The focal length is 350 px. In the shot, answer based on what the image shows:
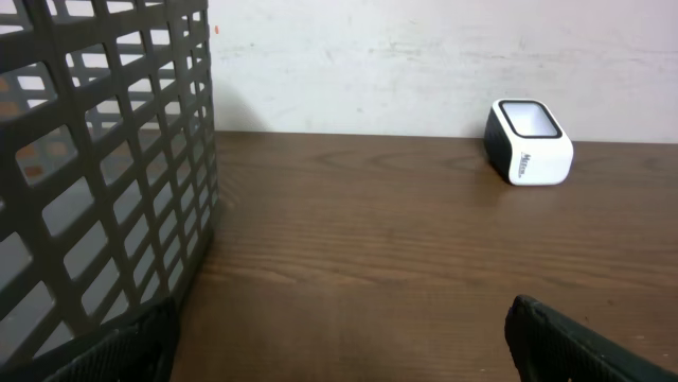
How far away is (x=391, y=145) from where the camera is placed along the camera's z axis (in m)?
0.579

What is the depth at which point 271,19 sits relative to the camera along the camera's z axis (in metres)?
0.494

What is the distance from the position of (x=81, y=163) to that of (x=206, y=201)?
0.171m

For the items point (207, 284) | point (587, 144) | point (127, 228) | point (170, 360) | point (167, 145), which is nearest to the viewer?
point (170, 360)

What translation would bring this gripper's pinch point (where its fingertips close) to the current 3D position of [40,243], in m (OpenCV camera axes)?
(-0.109, -0.015, 0.030)

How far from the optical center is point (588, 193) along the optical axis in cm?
47.2

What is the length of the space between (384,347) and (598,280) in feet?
0.759

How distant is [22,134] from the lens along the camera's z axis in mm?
114

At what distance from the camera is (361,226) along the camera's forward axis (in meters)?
0.395

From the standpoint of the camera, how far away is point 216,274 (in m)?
0.328

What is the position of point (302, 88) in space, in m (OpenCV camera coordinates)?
(-0.063, -0.165, 0.551)

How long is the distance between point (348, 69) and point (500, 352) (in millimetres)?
431

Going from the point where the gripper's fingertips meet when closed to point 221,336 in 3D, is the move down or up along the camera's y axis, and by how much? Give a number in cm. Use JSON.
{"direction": "down", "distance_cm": 8.2}

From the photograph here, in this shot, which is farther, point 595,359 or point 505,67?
point 505,67

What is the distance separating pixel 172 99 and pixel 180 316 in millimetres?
178

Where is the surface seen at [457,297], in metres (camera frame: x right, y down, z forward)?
(0.105, 0.096, 0.312)

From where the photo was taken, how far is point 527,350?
0.085m

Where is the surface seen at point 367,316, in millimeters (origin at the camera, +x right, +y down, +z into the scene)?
(22, 106, 293)

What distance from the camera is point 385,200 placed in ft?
1.454

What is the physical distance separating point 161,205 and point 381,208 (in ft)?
0.869

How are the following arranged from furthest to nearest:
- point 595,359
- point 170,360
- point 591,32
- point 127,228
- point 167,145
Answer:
point 591,32 > point 167,145 > point 127,228 > point 170,360 > point 595,359

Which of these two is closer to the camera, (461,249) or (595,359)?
(595,359)

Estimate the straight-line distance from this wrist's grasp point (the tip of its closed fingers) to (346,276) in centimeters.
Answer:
24.1

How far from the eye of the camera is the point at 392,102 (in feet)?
1.868

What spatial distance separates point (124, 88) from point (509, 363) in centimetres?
31.2

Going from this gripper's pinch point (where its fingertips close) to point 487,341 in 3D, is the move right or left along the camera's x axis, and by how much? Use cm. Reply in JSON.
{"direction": "right", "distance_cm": 11.9}

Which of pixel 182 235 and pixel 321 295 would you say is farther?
pixel 321 295
